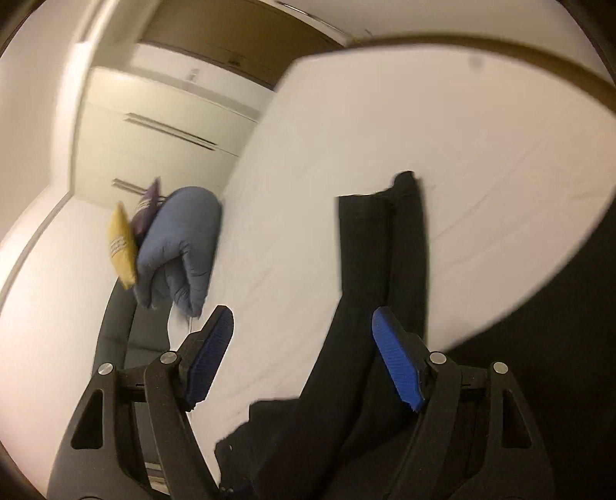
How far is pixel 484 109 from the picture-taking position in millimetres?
177

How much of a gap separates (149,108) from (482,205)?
248.2 cm

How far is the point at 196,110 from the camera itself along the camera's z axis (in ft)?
5.67

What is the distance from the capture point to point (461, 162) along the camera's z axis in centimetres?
19.7

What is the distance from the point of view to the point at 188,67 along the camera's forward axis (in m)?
1.57

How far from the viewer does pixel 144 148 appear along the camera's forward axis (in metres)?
1.76

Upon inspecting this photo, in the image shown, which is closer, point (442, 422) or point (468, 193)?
point (442, 422)

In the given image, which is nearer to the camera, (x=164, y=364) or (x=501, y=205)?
(x=164, y=364)

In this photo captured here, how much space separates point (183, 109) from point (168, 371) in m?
2.37

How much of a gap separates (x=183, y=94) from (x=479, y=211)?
234.3 centimetres

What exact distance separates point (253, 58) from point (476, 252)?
8.097 feet

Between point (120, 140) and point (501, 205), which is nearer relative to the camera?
point (501, 205)

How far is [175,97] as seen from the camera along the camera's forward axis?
1.57m

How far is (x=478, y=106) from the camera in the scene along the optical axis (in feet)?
0.60

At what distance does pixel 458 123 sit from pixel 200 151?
2.31 m

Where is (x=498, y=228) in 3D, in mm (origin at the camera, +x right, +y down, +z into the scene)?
(154, -19, 149)

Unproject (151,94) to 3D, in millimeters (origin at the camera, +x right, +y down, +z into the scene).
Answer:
(-1433, -1428, 1458)

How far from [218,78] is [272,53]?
0.57 metres

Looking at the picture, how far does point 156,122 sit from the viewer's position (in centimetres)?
165.2

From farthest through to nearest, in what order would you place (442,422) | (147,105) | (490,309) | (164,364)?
(147,105) > (490,309) > (164,364) > (442,422)

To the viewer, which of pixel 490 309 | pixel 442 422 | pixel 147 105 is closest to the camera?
pixel 442 422

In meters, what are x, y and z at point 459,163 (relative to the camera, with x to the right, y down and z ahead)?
(0.154, -0.090, 0.198)

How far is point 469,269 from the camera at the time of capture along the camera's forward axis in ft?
0.54
